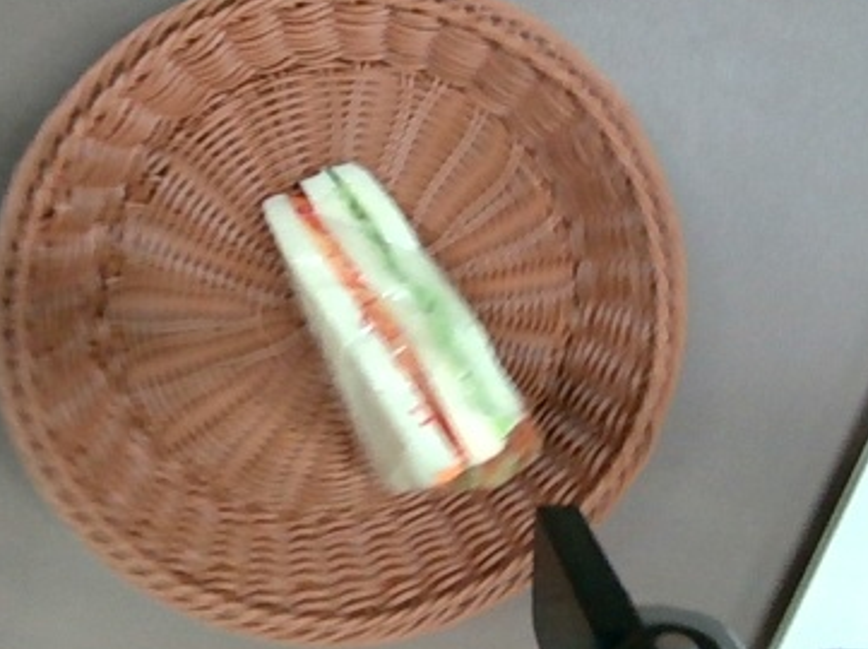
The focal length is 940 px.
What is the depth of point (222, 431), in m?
0.435
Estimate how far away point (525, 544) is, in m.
0.422
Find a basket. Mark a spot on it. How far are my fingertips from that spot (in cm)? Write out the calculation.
Where the fingertips would meet: pixel (317, 505), depth ≈ 16.3 cm
Basket: pixel (128, 340), depth ≈ 42.4 cm
Forward = object depth − fingertip depth = 42.4 − 16.3 = 26.1 cm
Right of the fingertips ≈ -10.5 cm
Down from the fingertips ≈ 0.8 cm
Total distance = √(forward² + right² + down²) = √(26.1² + (-10.5)² + 0.8²) = 28.1 cm
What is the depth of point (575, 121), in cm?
39.8
